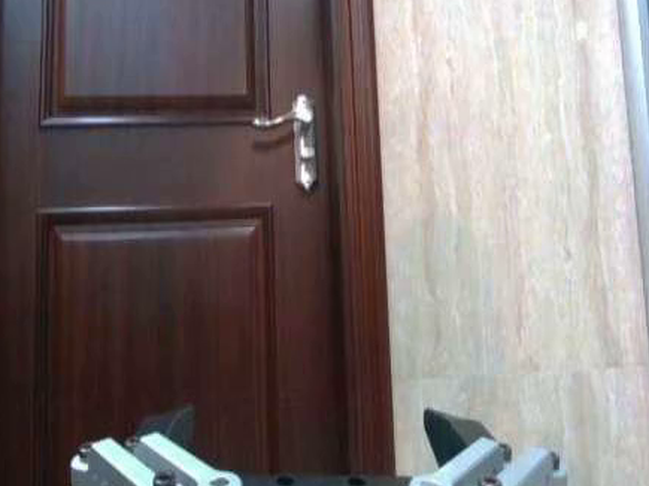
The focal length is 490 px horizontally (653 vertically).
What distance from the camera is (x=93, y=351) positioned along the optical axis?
2.878 feet

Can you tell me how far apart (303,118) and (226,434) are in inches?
19.33

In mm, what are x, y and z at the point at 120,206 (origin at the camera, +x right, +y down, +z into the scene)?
(-397, -53, 915)

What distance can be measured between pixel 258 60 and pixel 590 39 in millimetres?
649

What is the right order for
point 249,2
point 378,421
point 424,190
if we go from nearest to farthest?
point 378,421 < point 424,190 < point 249,2

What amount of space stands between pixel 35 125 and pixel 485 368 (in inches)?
36.15

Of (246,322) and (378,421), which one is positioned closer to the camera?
(378,421)

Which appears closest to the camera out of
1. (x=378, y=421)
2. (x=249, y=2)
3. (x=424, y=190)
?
(x=378, y=421)

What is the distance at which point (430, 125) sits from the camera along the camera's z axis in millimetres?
925

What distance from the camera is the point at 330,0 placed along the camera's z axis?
957 millimetres

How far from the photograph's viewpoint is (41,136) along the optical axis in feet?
2.96

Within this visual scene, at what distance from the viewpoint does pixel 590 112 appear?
97.0 centimetres

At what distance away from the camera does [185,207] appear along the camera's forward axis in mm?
936

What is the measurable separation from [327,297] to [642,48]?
2.325 feet

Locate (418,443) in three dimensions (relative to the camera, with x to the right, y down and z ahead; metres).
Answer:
(0.164, 0.264, 0.856)

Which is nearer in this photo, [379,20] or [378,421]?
[378,421]

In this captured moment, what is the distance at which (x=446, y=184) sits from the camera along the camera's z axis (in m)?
0.92

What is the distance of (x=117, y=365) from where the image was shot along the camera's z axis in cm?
88.2

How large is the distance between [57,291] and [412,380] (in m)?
0.67

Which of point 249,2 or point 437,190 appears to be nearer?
point 437,190

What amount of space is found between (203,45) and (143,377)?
20.17 inches

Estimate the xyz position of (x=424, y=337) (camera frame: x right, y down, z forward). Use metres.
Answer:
(0.179, 0.128, 0.883)

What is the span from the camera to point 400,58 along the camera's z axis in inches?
36.66
